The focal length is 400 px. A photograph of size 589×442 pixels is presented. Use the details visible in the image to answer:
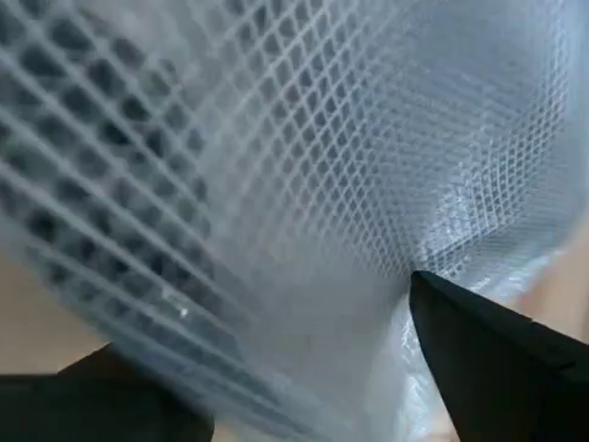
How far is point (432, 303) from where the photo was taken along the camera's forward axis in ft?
0.304

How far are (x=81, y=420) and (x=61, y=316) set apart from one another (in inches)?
2.69

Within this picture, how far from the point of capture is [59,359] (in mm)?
98

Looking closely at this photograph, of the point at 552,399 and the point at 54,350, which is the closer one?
the point at 552,399

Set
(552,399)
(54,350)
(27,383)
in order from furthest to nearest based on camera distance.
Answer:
1. (54,350)
2. (552,399)
3. (27,383)

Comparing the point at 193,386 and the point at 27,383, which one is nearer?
the point at 27,383

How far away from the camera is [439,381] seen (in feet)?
0.298

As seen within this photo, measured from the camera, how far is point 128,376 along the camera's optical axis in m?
0.055

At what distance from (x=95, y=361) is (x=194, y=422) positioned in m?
0.022

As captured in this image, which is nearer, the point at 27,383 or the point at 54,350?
the point at 27,383

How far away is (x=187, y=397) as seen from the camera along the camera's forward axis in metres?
0.067

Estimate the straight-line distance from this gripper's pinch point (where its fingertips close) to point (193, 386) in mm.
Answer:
49

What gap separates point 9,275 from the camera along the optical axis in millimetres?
90

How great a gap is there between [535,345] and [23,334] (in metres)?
0.109

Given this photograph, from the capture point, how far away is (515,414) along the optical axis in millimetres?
65

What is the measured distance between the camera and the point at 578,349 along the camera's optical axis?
0.214 ft

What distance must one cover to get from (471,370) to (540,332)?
15 mm

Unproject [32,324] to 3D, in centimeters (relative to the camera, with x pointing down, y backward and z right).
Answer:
(2.5, -9.4, -6.3)

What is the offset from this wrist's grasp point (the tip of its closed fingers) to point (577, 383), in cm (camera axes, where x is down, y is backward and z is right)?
(0.3, 5.4, 3.0)

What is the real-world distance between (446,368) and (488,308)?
0.017 m

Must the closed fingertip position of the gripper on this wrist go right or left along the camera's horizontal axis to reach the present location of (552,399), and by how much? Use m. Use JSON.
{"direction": "right", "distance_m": 0.028}

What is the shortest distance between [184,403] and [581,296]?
28.1 centimetres

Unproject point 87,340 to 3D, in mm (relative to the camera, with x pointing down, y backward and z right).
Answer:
(31, -101, -53)

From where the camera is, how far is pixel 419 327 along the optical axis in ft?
0.333

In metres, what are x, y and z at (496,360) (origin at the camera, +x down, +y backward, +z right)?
(0.024, -0.070, 0.035)

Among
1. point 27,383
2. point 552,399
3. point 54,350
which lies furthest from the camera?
point 54,350
